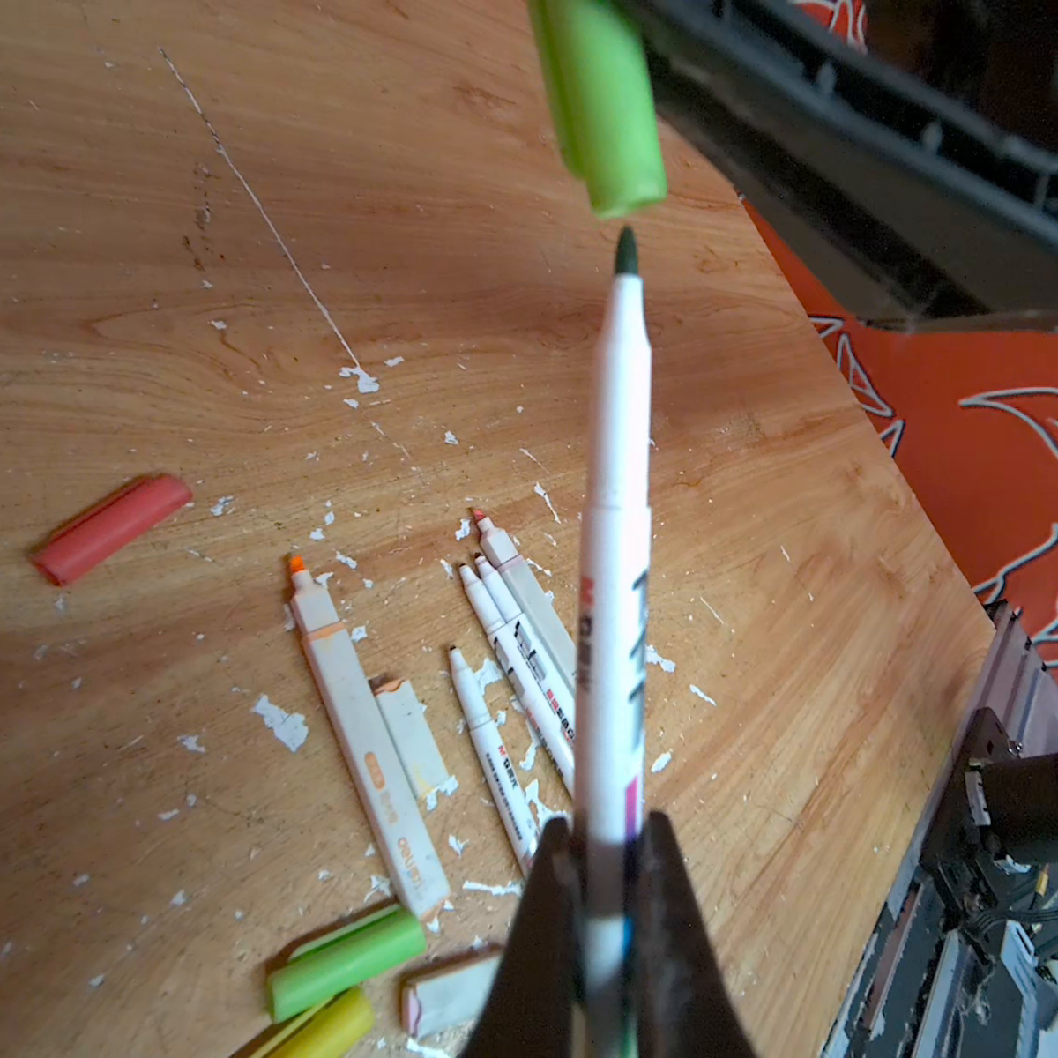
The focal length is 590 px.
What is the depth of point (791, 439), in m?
0.51
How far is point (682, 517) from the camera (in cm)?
37.0
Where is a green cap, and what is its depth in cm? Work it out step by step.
Location: (591, 49)
Endpoints: (552, 113), (651, 91)
Size in pixels = √((651 - 552)² + (113 - 91)²) = 101 px
Physical size ≈ 1.3 cm
Depth = focal length × physical size / size in pixels = 590 × 1.3 / 101 = 7.6 cm
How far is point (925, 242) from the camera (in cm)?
8.7
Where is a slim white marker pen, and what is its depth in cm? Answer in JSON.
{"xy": [620, 516], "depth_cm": 8.2}
